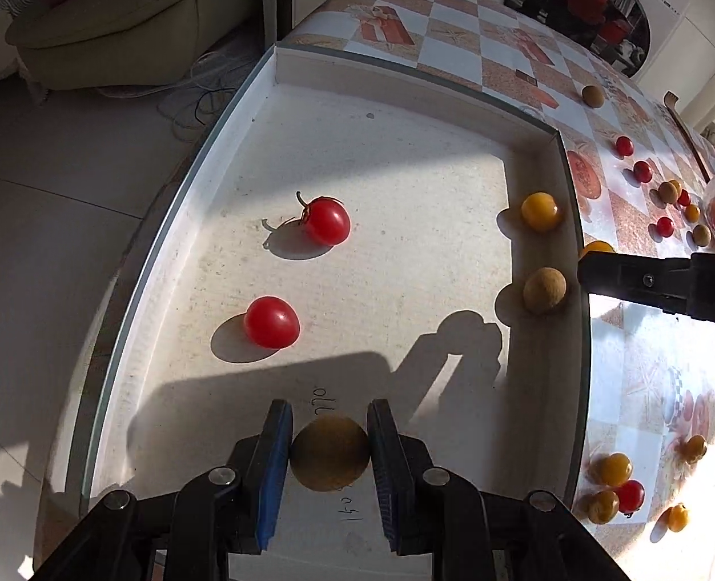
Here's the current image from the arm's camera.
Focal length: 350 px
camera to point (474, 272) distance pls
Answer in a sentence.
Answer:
I'd estimate 184 mm.
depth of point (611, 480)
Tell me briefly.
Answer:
Depth: 146 mm.
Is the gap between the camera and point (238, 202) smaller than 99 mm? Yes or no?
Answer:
no
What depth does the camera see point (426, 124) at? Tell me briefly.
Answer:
Around 224 mm.
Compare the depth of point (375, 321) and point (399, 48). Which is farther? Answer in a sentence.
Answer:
My answer is point (399, 48).
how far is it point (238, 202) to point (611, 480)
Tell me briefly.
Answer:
Approximately 269 mm.
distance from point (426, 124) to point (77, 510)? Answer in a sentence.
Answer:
The distance is about 314 mm.
